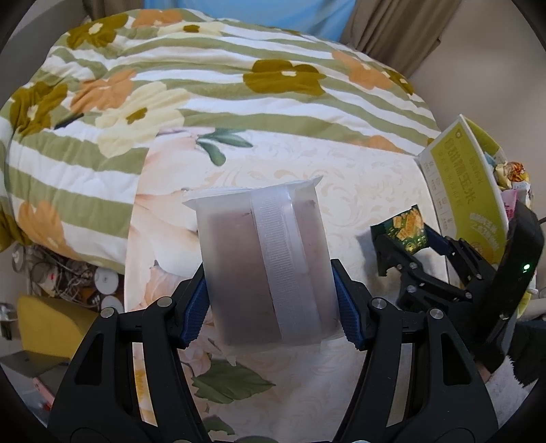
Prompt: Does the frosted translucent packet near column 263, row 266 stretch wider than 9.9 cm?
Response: No.

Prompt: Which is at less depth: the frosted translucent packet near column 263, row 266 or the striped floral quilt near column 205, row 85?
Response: The frosted translucent packet.

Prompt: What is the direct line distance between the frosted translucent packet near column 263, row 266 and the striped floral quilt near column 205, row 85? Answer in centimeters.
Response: About 58.4 cm.

